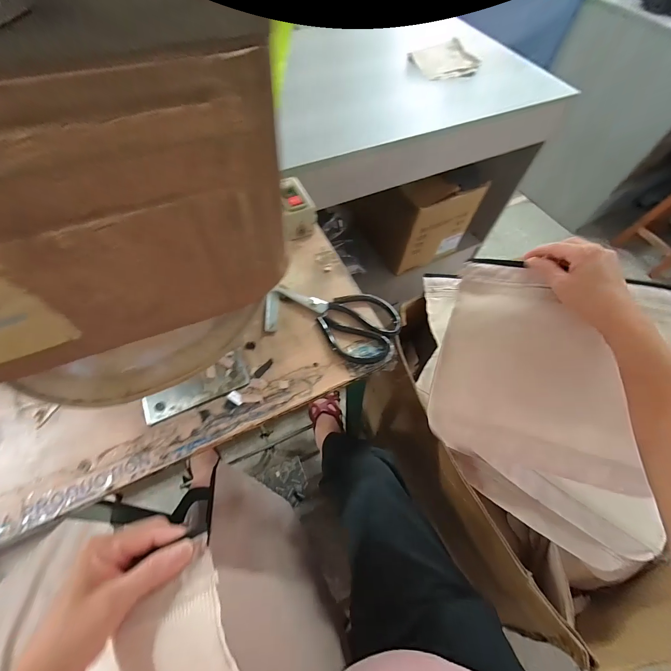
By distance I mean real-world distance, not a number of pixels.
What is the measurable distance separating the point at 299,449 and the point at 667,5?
6.690ft

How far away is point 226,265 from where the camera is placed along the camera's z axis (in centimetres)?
17.6

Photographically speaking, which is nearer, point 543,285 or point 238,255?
point 238,255

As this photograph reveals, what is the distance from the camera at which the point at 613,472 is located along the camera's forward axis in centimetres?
38.8

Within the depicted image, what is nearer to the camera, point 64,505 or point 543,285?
point 64,505

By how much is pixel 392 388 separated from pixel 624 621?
49.3cm

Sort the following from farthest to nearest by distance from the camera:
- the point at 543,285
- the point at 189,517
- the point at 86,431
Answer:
the point at 189,517
the point at 543,285
the point at 86,431

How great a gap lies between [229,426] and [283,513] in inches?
14.00

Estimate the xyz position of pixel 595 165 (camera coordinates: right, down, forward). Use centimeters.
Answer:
(106.1, -69.3, 126.9)

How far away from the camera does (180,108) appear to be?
0.359 feet

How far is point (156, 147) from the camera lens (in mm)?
115

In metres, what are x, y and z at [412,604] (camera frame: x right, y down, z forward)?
(0.102, 0.356, 0.412)

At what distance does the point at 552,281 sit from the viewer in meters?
0.385

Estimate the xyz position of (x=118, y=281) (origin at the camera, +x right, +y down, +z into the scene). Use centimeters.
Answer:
(-10.8, -2.7, 15.5)

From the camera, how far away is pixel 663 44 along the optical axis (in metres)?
0.955

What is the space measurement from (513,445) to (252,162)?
18.11 inches

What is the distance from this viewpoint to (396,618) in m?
0.413

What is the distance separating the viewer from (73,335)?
168 mm

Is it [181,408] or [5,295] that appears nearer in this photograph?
[5,295]

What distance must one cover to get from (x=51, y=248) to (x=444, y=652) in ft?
1.811

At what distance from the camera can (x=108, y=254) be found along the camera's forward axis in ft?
0.469

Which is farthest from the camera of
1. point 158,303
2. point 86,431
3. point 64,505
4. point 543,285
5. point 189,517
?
point 189,517

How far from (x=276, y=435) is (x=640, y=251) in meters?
1.785
